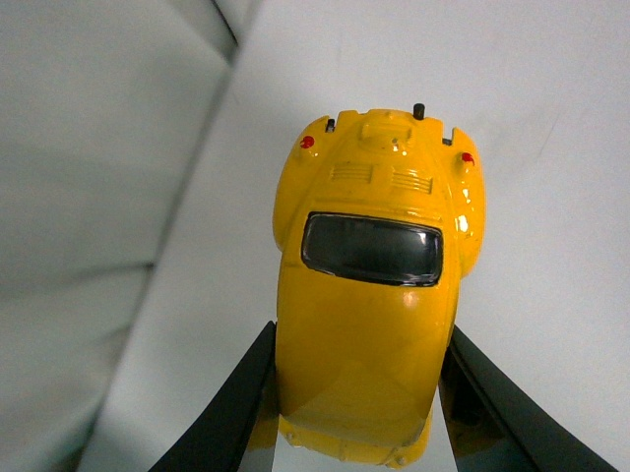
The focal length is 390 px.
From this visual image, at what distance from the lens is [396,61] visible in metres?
0.184

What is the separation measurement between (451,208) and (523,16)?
0.469 feet

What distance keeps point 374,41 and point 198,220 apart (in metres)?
0.127

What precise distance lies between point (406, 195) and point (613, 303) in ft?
0.470

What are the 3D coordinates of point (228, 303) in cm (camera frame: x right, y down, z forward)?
(-4.6, 3.3, 21.0)

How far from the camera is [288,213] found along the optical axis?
0.282 ft

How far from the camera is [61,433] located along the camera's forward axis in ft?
0.738

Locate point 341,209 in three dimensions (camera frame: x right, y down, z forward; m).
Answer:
(0.005, -0.006, 0.075)

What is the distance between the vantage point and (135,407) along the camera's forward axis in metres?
0.227

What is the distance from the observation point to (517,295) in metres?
0.173

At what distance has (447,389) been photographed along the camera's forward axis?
0.083 metres

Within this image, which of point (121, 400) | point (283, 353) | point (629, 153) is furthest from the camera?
point (121, 400)

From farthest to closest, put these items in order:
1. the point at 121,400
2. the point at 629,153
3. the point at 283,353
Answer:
the point at 121,400 > the point at 629,153 > the point at 283,353

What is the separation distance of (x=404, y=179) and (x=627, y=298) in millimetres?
145

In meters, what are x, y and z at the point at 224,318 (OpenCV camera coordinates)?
(-0.048, 0.041, 0.210)

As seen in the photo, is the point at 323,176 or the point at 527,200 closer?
the point at 323,176

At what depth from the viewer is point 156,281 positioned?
8.74 inches

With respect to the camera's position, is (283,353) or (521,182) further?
(521,182)

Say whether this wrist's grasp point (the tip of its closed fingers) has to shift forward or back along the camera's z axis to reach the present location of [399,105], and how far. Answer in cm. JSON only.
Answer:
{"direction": "forward", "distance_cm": 8.2}

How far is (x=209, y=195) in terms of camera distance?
21.1 centimetres

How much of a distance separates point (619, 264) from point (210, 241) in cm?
19.0

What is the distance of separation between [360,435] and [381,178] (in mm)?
52

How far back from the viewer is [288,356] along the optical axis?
7.8cm

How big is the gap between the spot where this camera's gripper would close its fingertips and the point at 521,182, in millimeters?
116

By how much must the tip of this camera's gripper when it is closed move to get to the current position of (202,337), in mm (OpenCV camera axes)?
(-70, 31, 113)

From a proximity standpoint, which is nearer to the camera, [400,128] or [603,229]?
[400,128]

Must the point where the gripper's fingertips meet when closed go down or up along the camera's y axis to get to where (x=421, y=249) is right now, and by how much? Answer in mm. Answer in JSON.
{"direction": "up", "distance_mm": 20}
